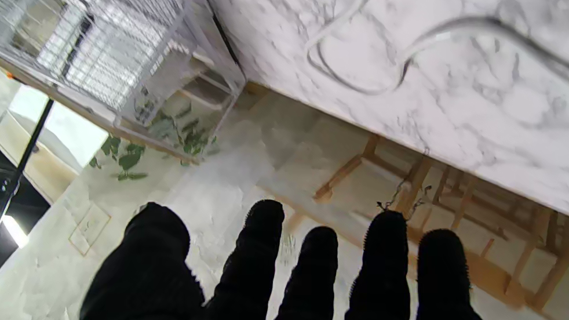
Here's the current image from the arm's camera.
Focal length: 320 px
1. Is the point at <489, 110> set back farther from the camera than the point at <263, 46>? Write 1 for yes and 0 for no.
0
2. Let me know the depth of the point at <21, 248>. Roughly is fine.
0.91 m
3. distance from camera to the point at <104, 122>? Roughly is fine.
0.34 m
